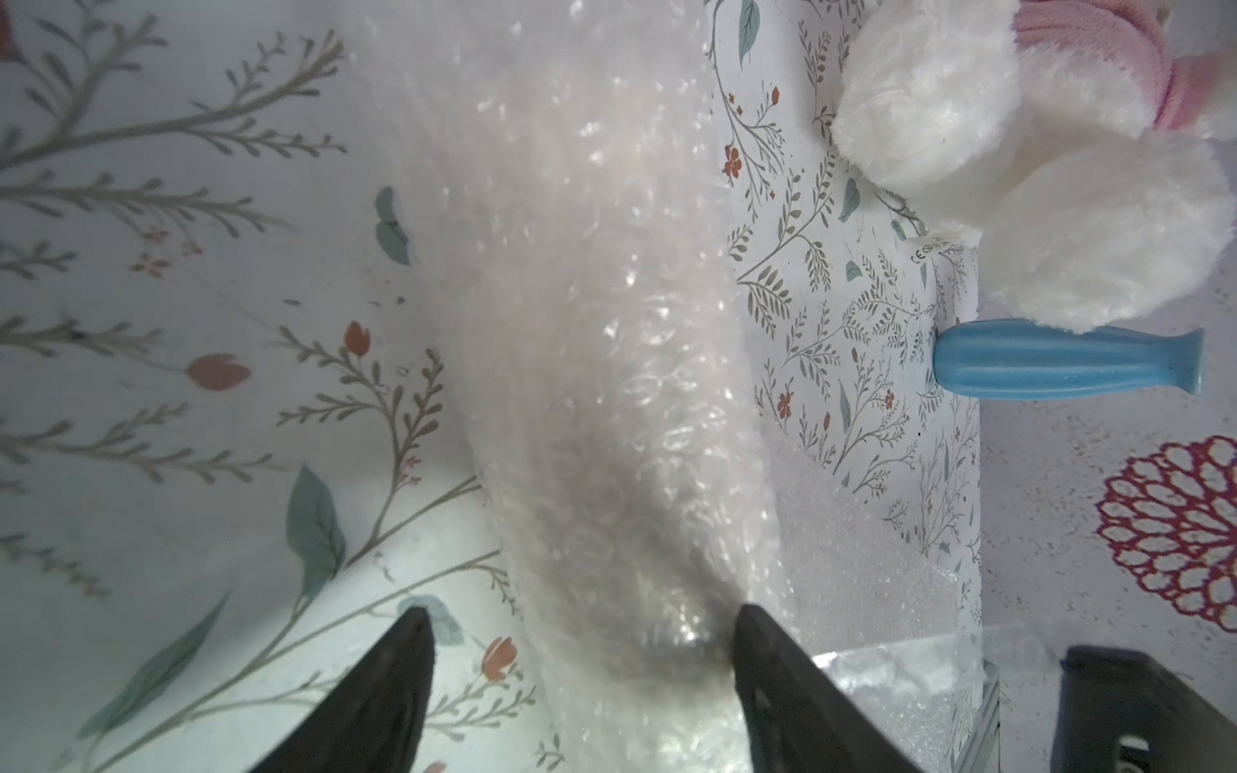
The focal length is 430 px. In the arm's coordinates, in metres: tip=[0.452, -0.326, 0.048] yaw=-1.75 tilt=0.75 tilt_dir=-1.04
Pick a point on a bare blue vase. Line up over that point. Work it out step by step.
Bare blue vase: pixel (1058, 361)
Where the gripper would land: (510, 564)
Offset right in the image ≈ 0.390 m
Offset up in the image ≈ 0.059 m
Image right, in the arm's axes = (cos(yaw), sin(yaw)) = (cos(-1.75), sin(-1.75)) = (-0.178, -0.984)
Image up, in the arm's axes = (-sin(yaw), cos(yaw)) = (0.984, -0.178)
Move = offset right × image right + offset up × image up = 0.390 × (-0.178, -0.984) + 0.059 × (0.984, -0.178) = (-0.011, -0.394) m
Goal = tip + move = (0.452, -0.326) + (-0.011, -0.394) = (0.441, -0.720) m
Distance to move = √((-0.011)² + (-0.394)²) = 0.394 m
Lined up before moving (within 0.02 m)? 0.394 ≥ 0.02, so no
